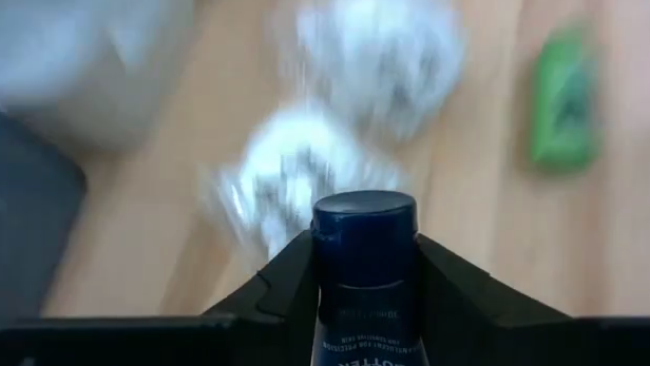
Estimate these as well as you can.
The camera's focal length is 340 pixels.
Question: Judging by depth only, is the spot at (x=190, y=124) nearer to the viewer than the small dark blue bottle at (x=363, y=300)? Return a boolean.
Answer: false

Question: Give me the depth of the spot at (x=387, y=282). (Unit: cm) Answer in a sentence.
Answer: Looking through the camera, the spot at (x=387, y=282) is about 8.5 cm away.

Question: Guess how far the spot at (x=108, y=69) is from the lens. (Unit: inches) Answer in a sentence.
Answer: From where the picture was taken, the spot at (x=108, y=69) is about 8.8 in away.

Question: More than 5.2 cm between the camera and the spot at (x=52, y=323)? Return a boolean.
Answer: false

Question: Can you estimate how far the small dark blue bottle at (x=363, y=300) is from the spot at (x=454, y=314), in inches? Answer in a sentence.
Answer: The vector from the spot at (x=454, y=314) to the small dark blue bottle at (x=363, y=300) has a length of 0.9 in.

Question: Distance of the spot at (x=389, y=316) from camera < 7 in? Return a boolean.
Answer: true

